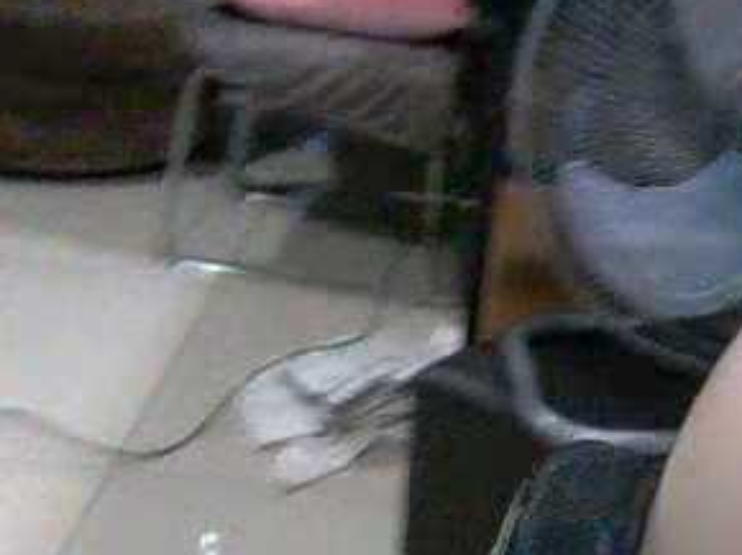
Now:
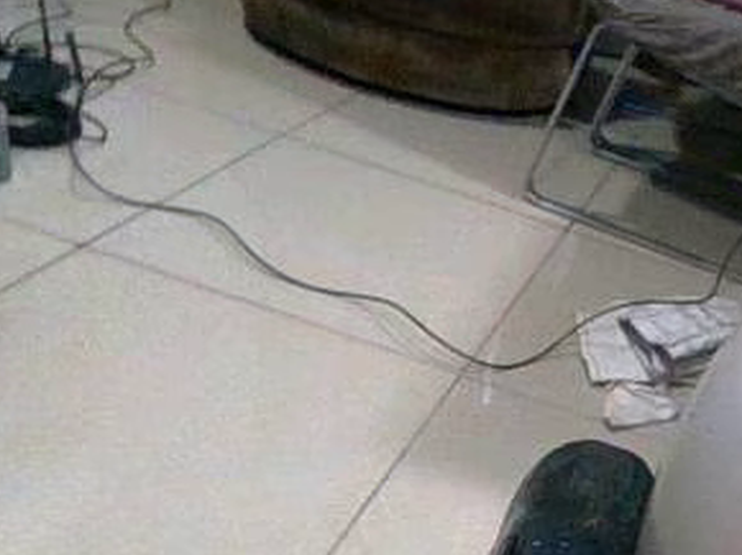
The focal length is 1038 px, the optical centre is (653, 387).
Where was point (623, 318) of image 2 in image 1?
[282, 372]
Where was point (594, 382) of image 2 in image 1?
[262, 445]
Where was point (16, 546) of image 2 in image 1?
out of view
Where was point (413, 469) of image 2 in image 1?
out of view
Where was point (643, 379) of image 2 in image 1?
[314, 431]
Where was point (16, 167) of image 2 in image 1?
out of view
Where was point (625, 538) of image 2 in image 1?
on the gripper
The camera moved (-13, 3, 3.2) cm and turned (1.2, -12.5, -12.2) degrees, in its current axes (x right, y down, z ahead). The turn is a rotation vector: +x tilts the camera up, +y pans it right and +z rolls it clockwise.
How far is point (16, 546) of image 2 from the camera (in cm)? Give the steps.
Same point in image 1: out of view, so can't triangulate
Depth ≈ 88.1 cm
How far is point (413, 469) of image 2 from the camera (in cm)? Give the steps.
Same point in image 1: out of view, so can't triangulate
Depth ≈ 107.8 cm
